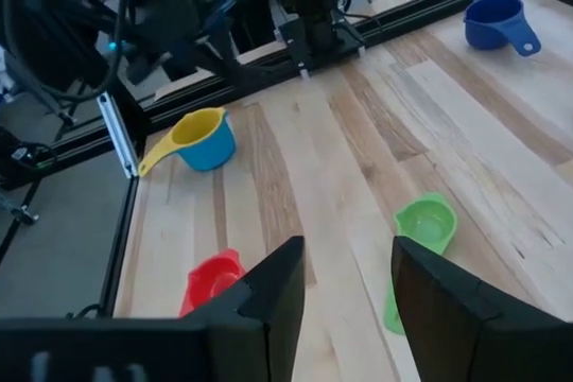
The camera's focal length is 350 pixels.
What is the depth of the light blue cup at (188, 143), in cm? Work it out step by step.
Real span ≈ 12.4 cm
Opposite edges: (146, 154), (233, 133)
Span in pixels = √((233 − 146)² + (154 − 133)²) = 89 px
Depth = focal length × real span / span in pixels = 350 × 12.4 / 89 = 48.8 cm
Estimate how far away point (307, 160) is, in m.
0.457
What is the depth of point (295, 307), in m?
0.085
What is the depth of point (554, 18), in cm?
51.6
